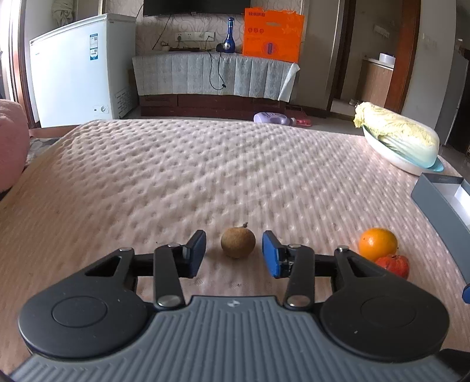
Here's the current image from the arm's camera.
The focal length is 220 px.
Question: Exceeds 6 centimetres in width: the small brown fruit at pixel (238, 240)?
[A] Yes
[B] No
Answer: [B]

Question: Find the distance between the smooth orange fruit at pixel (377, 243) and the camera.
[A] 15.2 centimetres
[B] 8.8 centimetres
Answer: [A]

